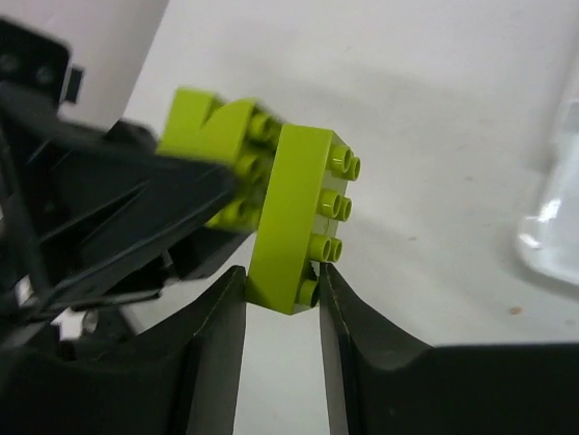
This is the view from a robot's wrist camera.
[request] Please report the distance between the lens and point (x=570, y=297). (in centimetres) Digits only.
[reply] 19.6
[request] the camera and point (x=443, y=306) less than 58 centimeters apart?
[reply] yes
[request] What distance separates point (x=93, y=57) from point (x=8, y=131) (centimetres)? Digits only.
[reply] 47.7
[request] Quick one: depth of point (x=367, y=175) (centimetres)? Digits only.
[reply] 28.6
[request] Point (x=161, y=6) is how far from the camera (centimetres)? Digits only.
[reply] 60.2
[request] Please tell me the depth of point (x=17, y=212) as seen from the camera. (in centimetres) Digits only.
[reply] 16.3
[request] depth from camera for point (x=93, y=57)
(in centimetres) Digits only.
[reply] 57.9
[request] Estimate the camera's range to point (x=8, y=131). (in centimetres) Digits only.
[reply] 17.1
